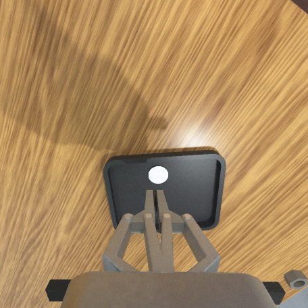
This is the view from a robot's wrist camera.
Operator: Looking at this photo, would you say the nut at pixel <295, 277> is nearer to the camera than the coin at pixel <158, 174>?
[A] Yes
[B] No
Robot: B
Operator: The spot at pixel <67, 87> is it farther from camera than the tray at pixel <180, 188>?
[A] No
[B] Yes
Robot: A
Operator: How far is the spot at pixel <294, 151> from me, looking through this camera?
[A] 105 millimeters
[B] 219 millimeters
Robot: B
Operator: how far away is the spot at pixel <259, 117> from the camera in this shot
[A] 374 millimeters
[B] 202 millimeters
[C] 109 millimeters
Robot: B
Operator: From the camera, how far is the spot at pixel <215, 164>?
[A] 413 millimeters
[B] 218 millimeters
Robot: B
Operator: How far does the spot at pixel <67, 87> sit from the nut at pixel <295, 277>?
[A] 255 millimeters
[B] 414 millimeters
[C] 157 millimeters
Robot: B
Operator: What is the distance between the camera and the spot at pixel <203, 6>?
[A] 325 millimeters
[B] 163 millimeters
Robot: B
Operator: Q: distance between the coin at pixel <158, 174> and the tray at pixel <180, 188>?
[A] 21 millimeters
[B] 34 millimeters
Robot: B
